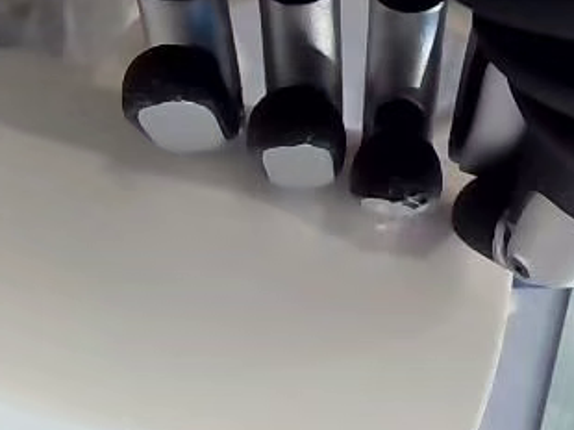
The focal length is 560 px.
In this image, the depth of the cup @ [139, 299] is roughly 0.131 metres.
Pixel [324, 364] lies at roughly 0.125 metres from the camera.
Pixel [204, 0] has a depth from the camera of 0.101 metres.
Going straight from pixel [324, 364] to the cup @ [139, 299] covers 0.044 metres.
